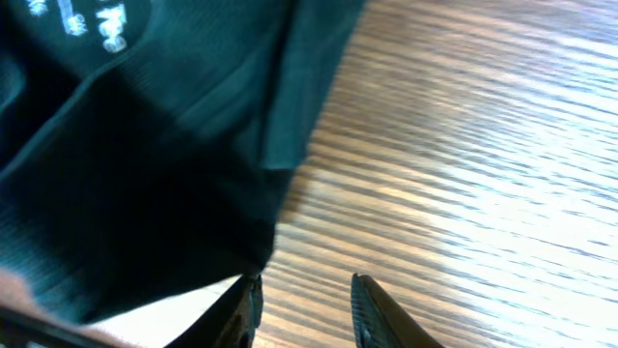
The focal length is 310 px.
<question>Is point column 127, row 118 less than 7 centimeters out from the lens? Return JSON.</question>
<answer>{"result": false}</answer>
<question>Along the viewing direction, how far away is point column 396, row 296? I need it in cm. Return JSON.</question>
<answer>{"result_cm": 14.7}</answer>
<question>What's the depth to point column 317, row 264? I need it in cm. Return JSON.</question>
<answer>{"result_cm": 14.9}</answer>
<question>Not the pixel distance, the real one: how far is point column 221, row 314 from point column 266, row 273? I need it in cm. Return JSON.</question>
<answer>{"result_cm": 9.7}</answer>
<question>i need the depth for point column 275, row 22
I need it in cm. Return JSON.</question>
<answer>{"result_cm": 9.3}</answer>
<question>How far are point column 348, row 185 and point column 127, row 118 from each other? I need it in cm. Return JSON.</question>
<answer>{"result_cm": 8.5}</answer>
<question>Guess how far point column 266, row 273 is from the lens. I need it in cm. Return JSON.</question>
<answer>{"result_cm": 16.0}</answer>
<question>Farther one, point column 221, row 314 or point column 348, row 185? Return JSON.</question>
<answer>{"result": "point column 348, row 185"}</answer>
